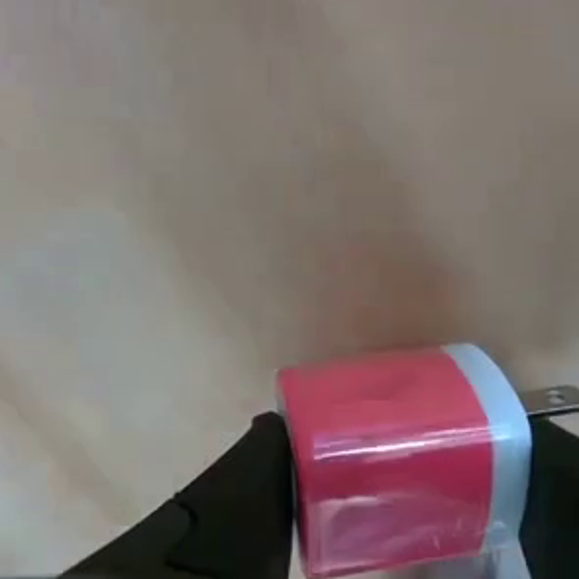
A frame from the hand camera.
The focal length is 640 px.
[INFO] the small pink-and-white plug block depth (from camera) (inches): 4
